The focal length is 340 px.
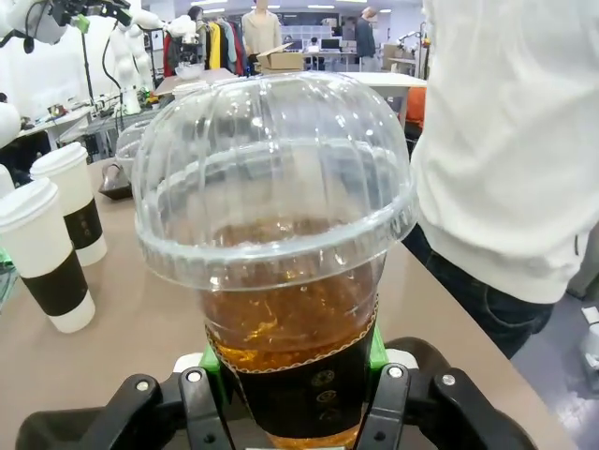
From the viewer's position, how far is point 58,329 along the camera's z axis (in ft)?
1.06

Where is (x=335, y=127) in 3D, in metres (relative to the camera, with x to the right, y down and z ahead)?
(0.009, -0.027, 0.082)

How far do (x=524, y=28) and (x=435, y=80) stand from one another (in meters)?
0.16

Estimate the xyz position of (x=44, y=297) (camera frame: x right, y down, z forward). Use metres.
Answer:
(-0.274, 0.068, 0.285)

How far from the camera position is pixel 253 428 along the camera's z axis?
0.790ft

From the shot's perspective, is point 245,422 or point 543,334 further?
point 543,334

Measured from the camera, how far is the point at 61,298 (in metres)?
0.30

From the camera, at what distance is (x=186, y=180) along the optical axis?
3.16 inches

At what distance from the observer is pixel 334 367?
9.5cm

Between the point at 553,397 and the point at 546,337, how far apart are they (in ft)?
1.12

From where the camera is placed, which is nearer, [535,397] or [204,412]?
[204,412]

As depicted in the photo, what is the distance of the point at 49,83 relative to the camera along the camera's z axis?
5.744 ft

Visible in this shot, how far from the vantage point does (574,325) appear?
50.91 inches

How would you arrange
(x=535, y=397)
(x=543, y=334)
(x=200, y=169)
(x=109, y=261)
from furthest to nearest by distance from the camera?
1. (x=543, y=334)
2. (x=109, y=261)
3. (x=535, y=397)
4. (x=200, y=169)

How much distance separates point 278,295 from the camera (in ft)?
0.27

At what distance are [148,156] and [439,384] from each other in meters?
0.11

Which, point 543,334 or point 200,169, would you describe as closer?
point 200,169

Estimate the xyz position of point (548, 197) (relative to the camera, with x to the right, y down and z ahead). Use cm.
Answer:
(29.6, -4.4, 32.5)

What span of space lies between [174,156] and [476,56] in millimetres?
396

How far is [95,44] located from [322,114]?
9.463 ft

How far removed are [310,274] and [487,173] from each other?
37.6 cm

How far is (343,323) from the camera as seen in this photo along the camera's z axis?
0.09m

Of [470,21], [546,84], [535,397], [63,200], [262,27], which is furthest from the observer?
[262,27]
